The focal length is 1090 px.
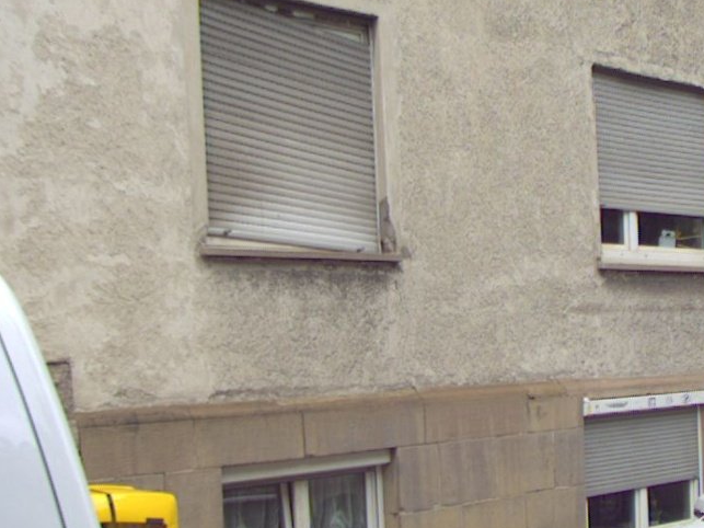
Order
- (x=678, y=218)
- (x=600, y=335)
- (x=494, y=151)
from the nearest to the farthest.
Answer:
(x=494, y=151), (x=600, y=335), (x=678, y=218)

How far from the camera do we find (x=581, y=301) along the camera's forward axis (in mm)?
9127

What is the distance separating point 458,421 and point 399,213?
5.07ft

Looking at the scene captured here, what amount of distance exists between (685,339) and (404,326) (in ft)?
11.0

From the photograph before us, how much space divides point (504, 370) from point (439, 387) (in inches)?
28.3

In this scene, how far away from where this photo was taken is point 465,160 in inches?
332

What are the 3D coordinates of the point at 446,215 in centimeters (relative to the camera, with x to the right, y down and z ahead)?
(74, -35, 828)

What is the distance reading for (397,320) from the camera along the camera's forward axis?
313 inches

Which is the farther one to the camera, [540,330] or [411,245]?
[540,330]

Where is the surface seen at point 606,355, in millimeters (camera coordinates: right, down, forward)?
(2214, 760, 9263)

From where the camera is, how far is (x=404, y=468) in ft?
25.3

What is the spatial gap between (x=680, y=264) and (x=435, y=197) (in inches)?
118

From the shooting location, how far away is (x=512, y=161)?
8725 mm

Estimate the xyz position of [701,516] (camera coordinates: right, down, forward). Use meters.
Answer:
(1.69, 1.16, 5.04)

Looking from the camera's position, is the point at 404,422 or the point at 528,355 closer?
the point at 404,422

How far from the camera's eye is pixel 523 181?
8.81 metres

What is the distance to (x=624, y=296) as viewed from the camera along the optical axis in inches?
372

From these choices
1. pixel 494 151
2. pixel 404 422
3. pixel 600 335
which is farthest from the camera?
pixel 600 335

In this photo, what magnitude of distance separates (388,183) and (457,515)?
2414mm

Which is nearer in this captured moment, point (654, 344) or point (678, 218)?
point (654, 344)

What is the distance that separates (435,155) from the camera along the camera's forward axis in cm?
826

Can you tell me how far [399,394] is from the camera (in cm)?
776

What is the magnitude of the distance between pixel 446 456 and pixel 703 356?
3436mm
